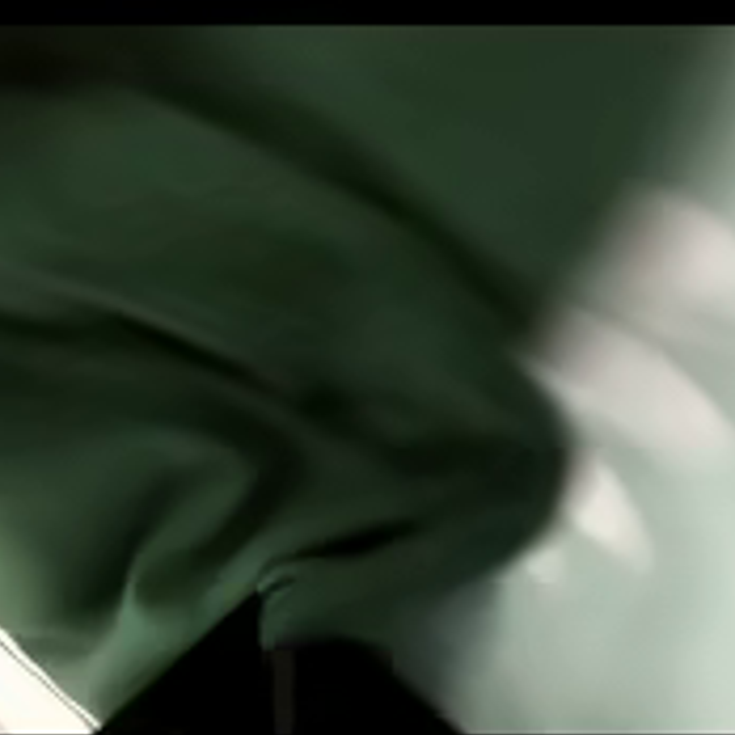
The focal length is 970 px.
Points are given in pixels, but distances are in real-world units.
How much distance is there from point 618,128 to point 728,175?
0.014 meters

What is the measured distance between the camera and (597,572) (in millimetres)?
165

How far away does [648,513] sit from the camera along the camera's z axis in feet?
0.502

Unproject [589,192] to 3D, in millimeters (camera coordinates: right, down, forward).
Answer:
(28, -23, 131)

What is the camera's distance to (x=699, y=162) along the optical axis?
0.398 ft

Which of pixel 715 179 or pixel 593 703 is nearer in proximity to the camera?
pixel 715 179

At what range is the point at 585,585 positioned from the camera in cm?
16.9

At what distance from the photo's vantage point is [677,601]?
157 mm

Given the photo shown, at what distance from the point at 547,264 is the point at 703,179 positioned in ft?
0.081

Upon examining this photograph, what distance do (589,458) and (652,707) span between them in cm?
5.1

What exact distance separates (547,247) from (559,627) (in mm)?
75

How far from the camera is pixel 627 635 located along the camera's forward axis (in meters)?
0.168

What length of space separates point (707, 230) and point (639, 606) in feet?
0.222

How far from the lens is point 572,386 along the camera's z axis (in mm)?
150

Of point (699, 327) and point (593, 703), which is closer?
point (699, 327)

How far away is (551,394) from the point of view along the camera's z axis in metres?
0.154

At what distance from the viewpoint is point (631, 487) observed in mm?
152

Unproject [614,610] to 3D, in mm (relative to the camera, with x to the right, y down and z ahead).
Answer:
(42, 41, 167)

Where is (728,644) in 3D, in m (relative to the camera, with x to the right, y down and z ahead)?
(0.056, 0.043, 0.155)
